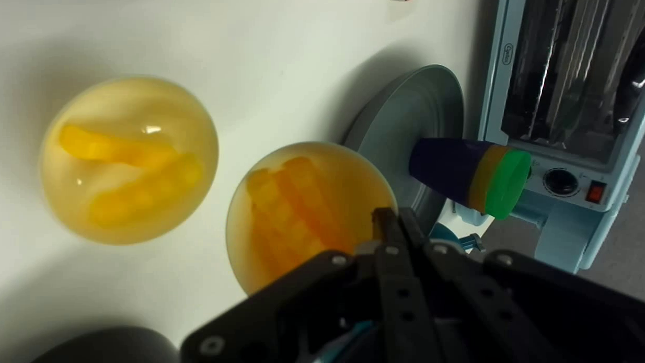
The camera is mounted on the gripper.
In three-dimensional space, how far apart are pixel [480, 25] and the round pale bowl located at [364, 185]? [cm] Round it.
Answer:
45 centimetres
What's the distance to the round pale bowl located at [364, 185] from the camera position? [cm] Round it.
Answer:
17 centimetres
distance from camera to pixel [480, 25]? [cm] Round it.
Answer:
52 centimetres
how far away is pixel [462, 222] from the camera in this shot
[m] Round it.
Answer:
0.79 metres
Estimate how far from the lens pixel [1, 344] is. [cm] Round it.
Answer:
20 centimetres
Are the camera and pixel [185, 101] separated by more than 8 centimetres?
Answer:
Yes
